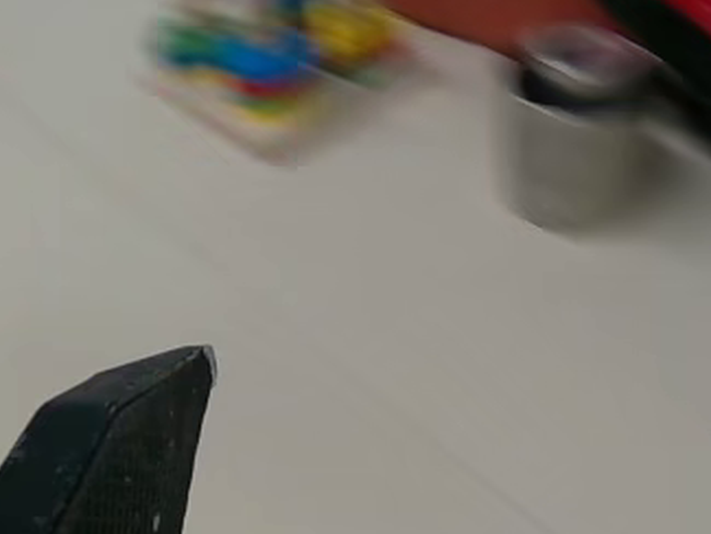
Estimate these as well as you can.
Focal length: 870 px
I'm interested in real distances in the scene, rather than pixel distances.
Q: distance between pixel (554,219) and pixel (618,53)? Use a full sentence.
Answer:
Measured point to point, pixel (554,219) and pixel (618,53) are 8.5 cm apart.
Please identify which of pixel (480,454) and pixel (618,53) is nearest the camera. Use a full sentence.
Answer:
Of pixel (480,454) and pixel (618,53), the one in front from the camera's view is pixel (480,454).
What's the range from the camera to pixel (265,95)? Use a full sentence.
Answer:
The distance between the lens and pixel (265,95) is 47.9 cm.
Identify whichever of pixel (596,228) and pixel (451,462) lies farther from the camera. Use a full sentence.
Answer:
Of pixel (596,228) and pixel (451,462), the more remote from the camera is pixel (596,228).
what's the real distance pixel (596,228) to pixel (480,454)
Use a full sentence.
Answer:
Pixel (596,228) and pixel (480,454) are 15.1 cm apart.
